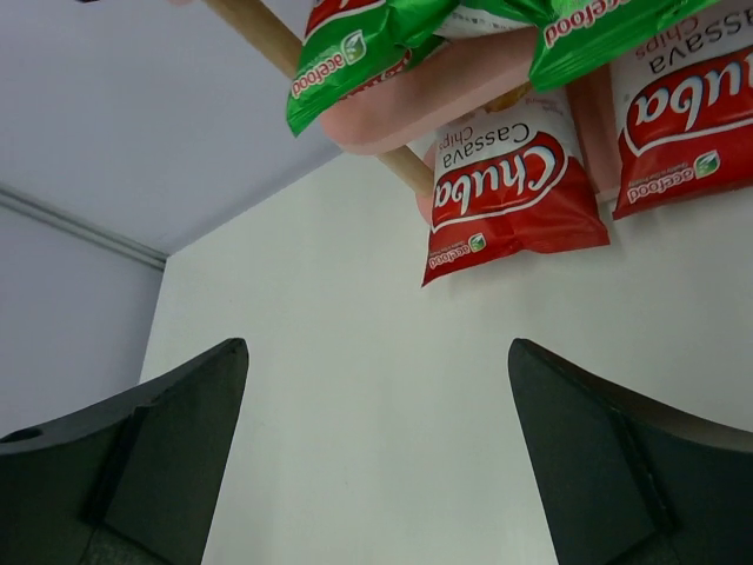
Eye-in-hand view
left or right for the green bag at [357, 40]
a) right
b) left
b) left
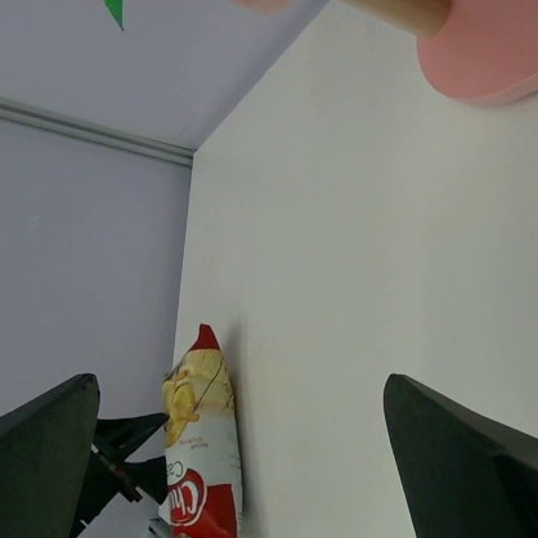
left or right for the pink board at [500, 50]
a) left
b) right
b) right
